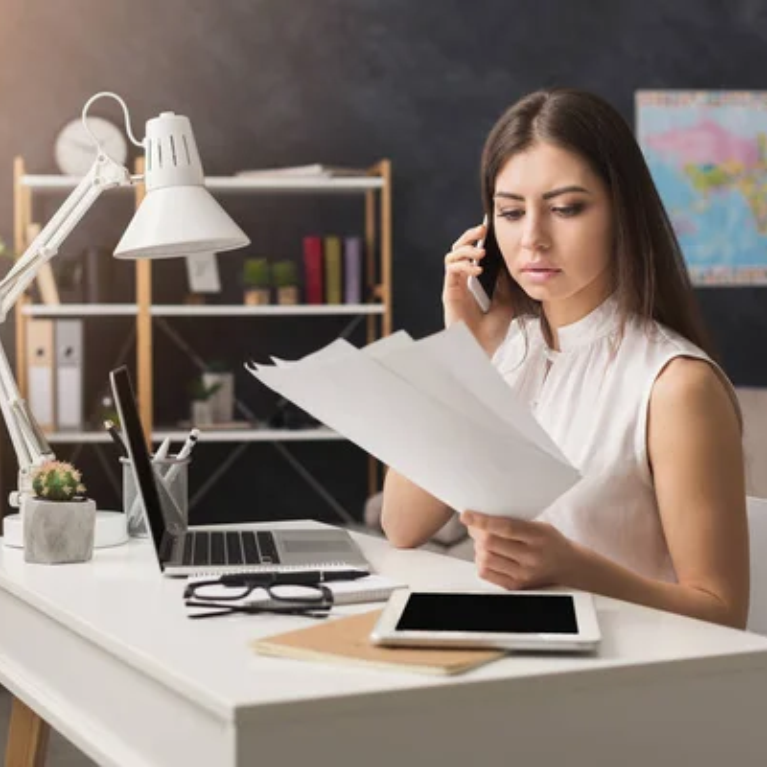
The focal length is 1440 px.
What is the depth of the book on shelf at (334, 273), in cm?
444.1
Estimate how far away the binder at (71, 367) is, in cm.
426.6
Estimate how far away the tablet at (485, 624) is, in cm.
134.9
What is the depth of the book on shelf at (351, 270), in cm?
444.9
